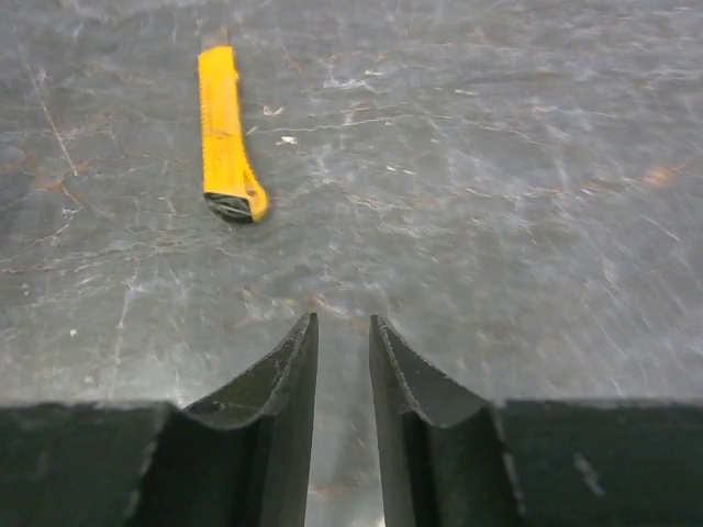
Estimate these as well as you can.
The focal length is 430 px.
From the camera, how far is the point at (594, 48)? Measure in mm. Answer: 303 mm
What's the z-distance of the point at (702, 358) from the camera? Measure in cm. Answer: 22.5 cm
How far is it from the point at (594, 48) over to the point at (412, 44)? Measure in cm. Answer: 13.2 cm
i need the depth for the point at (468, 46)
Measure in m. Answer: 0.296 m
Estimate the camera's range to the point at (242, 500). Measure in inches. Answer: 2.5 in
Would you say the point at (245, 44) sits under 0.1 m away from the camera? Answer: no
